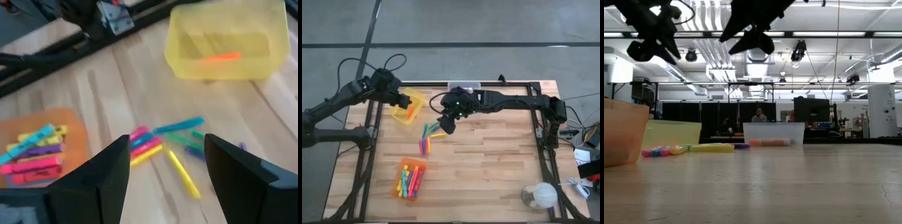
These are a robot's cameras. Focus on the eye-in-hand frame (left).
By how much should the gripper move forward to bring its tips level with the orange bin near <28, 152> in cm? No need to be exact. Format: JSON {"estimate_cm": 23}
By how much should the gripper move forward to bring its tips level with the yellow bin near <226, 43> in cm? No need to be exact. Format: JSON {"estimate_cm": 32}
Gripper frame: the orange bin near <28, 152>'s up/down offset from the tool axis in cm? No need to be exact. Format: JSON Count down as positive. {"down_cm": 15}
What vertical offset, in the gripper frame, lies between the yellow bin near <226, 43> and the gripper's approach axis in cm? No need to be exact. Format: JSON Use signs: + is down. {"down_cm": -4}
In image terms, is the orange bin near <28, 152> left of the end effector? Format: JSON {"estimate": true}
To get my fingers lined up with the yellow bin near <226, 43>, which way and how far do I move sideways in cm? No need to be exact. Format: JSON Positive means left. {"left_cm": -14}
